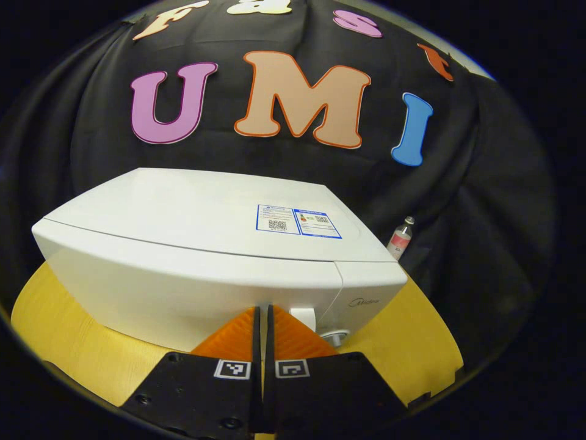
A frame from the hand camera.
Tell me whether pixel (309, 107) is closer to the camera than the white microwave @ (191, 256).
No.
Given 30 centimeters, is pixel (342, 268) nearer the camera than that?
Yes.
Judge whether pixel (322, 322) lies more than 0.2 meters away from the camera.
No.
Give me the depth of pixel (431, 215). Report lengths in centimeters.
60.2 centimeters.
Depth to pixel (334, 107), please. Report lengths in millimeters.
436 millimeters.
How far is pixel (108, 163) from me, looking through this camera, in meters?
0.424 meters.
